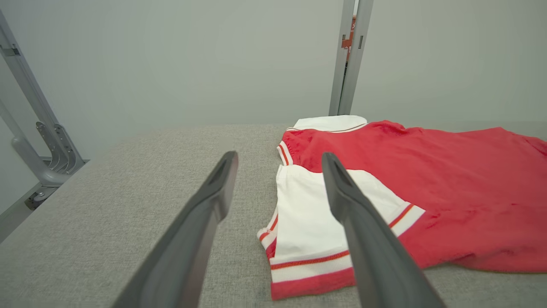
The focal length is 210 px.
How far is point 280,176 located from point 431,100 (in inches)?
28.51

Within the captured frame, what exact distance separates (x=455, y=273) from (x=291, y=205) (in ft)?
0.494

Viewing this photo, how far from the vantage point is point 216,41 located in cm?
59.7

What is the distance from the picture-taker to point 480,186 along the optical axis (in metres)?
0.246

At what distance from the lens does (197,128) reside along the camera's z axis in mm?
404

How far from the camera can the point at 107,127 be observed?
2.437ft

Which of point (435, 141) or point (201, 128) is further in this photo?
point (201, 128)

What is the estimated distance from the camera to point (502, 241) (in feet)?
0.529

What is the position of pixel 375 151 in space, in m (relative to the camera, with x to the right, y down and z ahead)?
(0.151, 0.006, 0.309)

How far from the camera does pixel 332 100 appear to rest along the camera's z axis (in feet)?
2.294

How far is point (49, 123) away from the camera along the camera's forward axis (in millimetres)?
716

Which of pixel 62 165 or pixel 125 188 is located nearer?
pixel 125 188

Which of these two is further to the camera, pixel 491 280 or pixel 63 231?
pixel 63 231

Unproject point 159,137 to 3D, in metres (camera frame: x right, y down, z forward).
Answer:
(-0.210, -0.018, 0.383)

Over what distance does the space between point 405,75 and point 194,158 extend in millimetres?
680

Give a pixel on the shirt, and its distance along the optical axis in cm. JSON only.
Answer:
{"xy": [448, 188], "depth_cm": 24.4}

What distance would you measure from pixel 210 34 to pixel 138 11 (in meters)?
0.201

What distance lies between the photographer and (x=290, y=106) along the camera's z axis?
0.708 metres
